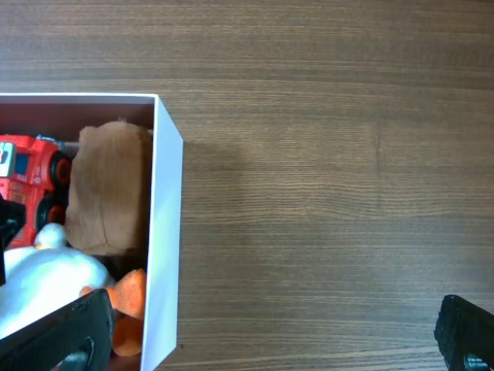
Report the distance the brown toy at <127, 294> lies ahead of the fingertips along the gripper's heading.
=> The approach depth from the fingertips to the brown toy at <127, 294> is about 9.6 cm.
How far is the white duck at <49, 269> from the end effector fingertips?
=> Right now, the white duck at <49, 269> is 21.6 cm from the gripper tips.
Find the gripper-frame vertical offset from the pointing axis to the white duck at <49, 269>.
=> The up/down move of the end effector in its own frame that lines it up with the white duck at <49, 269> is 8.1 cm down.
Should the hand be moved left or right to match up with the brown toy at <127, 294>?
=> Relative to the gripper, the brown toy at <127, 294> is on the left.
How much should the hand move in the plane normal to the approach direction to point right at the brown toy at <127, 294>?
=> In the gripper frame, pointing the fingers straight at the brown toy at <127, 294> calls for a shift of 10.2 cm left and 8.5 cm down.
